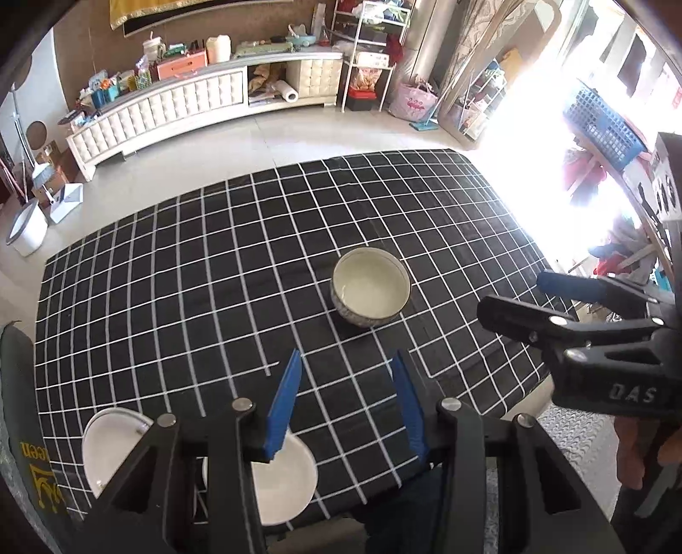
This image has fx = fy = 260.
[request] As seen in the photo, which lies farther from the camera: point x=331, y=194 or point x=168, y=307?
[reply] point x=331, y=194
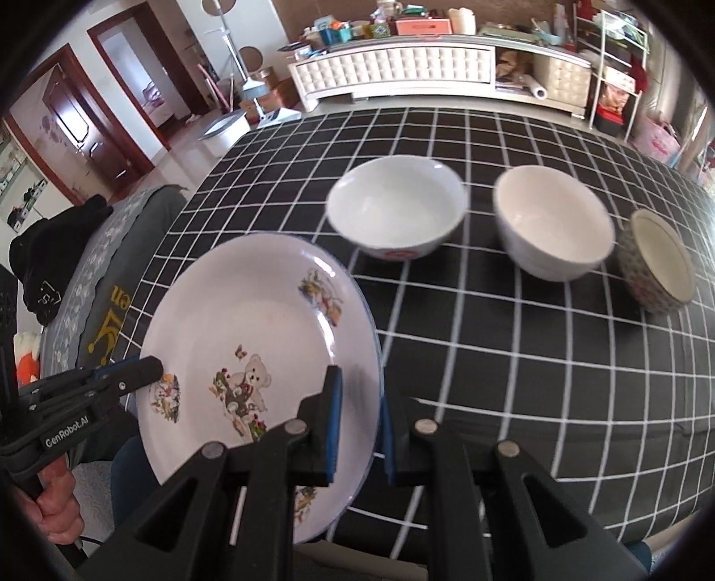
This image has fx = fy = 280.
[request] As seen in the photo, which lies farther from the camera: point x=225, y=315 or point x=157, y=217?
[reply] point x=157, y=217
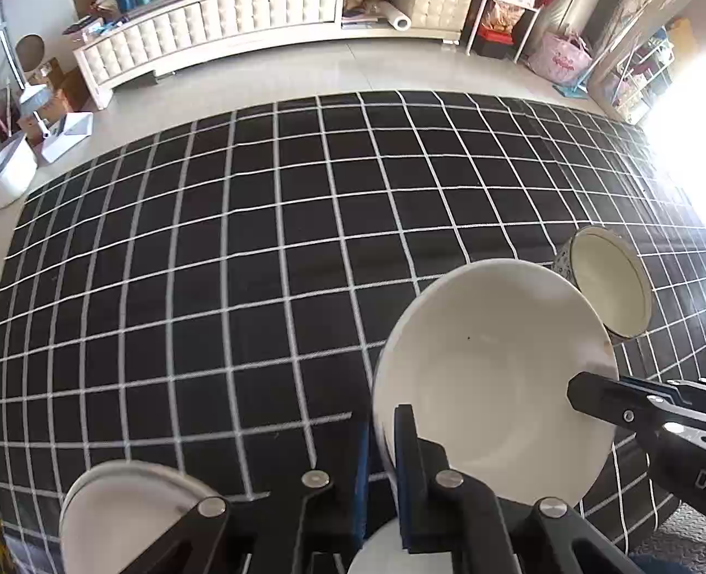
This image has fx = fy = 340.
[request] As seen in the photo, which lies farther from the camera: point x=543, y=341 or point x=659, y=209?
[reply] point x=659, y=209
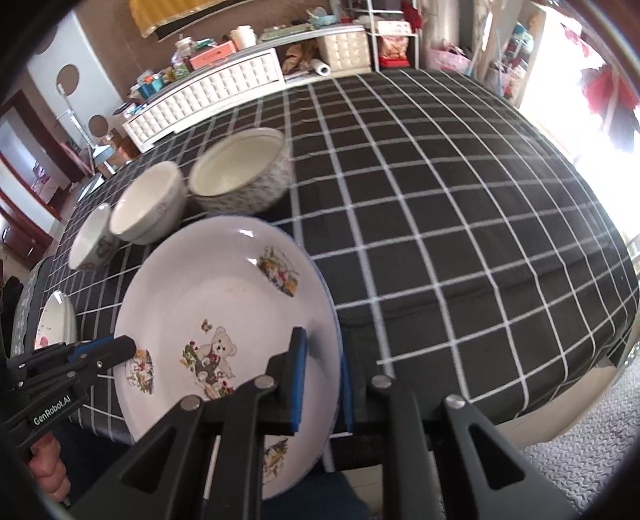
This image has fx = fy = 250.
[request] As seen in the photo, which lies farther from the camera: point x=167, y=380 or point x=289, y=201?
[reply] point x=289, y=201
